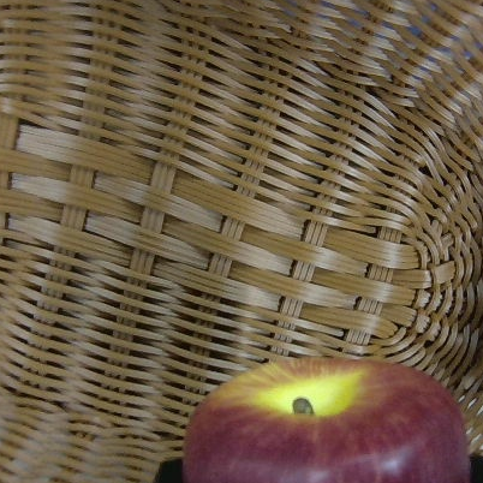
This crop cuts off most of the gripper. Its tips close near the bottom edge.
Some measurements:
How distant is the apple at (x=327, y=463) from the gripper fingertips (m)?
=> It's 0.054 m.
